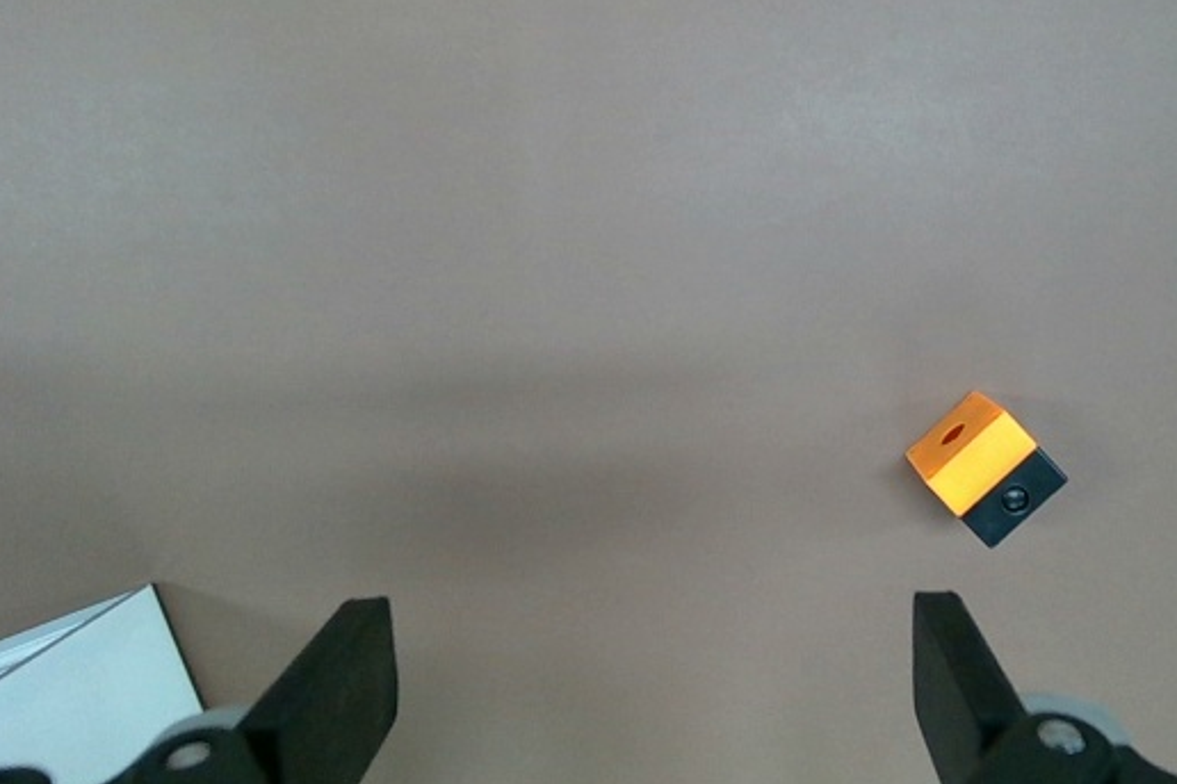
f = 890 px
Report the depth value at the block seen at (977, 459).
58 centimetres.
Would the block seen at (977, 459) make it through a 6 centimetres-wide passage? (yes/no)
No.
